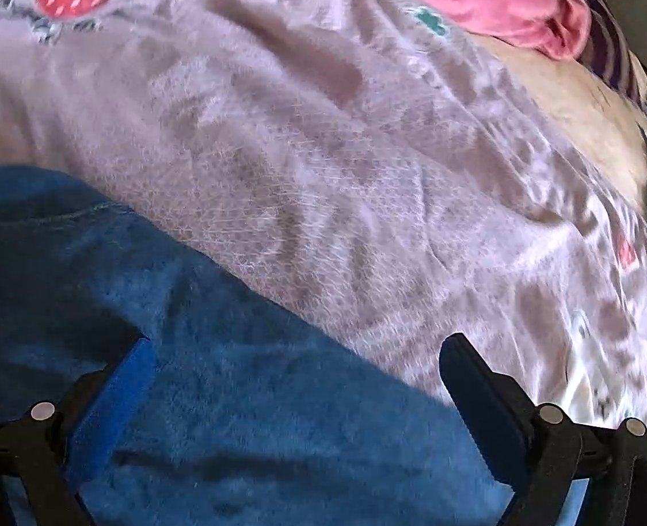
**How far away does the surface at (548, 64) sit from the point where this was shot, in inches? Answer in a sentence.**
In camera coordinates, the surface at (548, 64) has a depth of 20.7 in.

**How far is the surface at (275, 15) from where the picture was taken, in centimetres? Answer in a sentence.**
The estimated depth of the surface at (275, 15) from the camera is 21.8 cm.

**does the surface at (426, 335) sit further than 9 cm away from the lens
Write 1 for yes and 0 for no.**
1

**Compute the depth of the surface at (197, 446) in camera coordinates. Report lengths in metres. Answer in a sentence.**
Seen from the camera, the surface at (197, 446) lies at a depth of 0.099 m.

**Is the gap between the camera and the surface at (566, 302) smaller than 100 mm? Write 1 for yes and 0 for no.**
0

